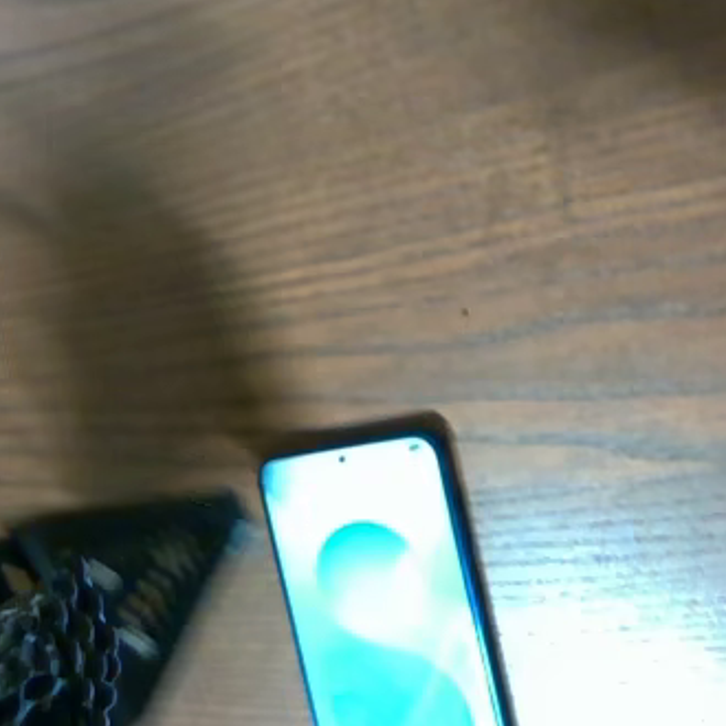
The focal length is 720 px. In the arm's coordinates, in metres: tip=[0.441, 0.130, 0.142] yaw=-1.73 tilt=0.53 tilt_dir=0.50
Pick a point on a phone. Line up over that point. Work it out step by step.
Phone: pixel (361, 485)
Where the gripper would land: (573, 447)
Offset right in the picture ≈ -0.073 m
Offset up in the picture ≈ -0.017 m
Picture right, in the arm's axes = (cos(yaw), sin(yaw)) = (cos(-1.73), sin(-1.73)) = (-0.159, -0.987)
Picture up, in the arm's axes = (-sin(yaw), cos(yaw)) = (0.987, -0.159)
Move = offset right * picture right + offset up * picture up = -0.073 * (-0.159, -0.987) + (-0.017) * (0.987, -0.159) = (-0.005, 0.075) m
Goal = tip + move = (0.441, 0.130) + (-0.005, 0.075) = (0.436, 0.205) m
Length of the move = sqrt((-0.005)^2 + 0.075^2) = 0.075 m
Already lined up (within 0.02 m)? 0.075 >= 0.02, so no
